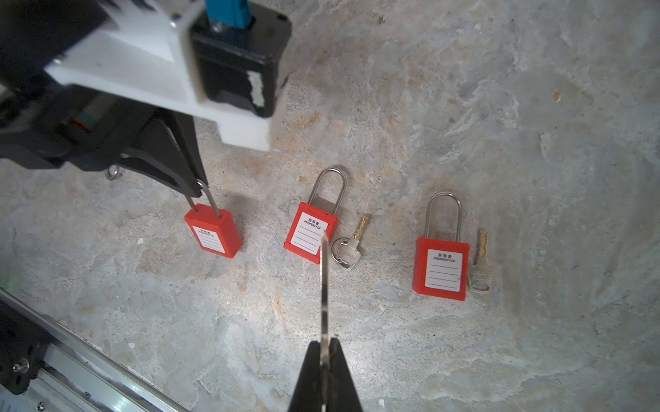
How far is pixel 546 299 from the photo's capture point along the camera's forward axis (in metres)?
0.20

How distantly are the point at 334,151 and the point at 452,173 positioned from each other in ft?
0.38

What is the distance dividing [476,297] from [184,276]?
298mm

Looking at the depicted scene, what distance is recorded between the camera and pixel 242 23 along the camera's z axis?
8.3cm

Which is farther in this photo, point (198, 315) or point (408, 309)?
point (198, 315)

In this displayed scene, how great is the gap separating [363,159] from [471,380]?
0.21 meters

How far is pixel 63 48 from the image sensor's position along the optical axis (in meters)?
0.09

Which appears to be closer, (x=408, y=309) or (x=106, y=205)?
(x=408, y=309)

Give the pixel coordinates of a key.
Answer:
(324,285)

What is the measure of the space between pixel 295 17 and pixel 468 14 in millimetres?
177

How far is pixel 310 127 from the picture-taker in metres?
0.25

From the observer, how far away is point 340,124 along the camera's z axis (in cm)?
24.1

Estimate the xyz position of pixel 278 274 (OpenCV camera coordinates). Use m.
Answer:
(-0.041, 0.051, 0.242)

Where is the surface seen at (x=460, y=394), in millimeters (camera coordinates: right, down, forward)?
(127, 143, 205)

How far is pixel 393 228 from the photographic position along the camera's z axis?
8.84 inches

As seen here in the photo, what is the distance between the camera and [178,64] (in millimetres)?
84

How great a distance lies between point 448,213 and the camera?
8.54 inches

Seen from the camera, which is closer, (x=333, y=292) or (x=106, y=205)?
(x=333, y=292)
